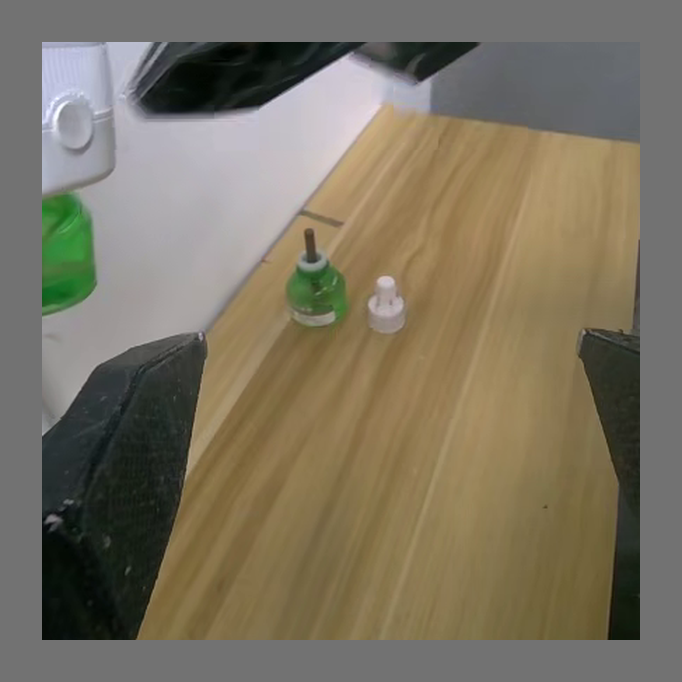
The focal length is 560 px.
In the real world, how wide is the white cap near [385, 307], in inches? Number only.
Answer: 1.0
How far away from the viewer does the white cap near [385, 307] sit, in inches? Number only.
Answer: 16.2
